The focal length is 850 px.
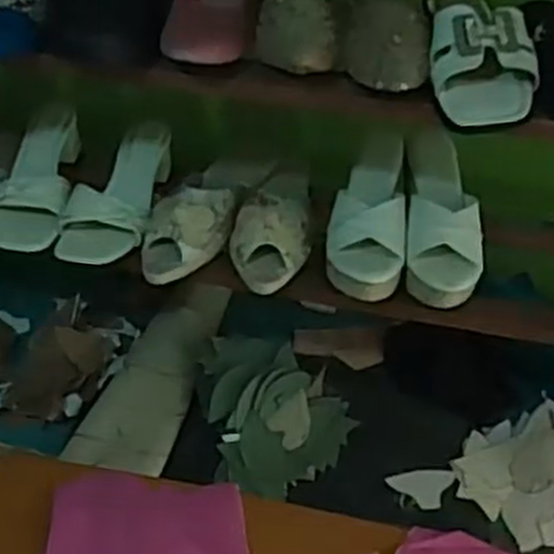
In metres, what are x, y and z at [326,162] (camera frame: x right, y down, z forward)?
(0.058, -0.136, 1.086)

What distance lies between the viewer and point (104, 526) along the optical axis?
87.1 cm

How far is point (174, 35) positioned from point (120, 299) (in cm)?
57.1

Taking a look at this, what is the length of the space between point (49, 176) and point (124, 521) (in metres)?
0.415

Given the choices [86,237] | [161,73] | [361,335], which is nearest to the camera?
[161,73]

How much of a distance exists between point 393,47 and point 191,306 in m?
0.503

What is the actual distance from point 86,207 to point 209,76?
0.256 m

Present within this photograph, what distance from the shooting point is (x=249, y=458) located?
104.0 cm

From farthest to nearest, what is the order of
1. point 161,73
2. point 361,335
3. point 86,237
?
point 361,335, point 86,237, point 161,73

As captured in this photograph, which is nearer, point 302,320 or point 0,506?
point 0,506

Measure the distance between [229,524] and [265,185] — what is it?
410mm

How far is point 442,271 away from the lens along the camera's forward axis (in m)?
0.923

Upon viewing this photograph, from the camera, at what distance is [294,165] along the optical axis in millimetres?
1073

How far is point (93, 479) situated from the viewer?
0.917 metres

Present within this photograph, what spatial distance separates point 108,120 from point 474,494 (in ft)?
2.408

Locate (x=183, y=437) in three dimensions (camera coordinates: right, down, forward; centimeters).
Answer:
(-11.9, 20.3, 105.7)

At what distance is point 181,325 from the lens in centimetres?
115.0

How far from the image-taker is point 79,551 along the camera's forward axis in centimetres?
84.6

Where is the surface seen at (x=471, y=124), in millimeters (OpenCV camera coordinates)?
(164, -127, 773)

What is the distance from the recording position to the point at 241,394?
41.39 inches

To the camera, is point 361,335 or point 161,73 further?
point 361,335

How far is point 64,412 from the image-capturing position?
110.0 cm

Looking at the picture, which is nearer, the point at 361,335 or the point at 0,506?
the point at 0,506
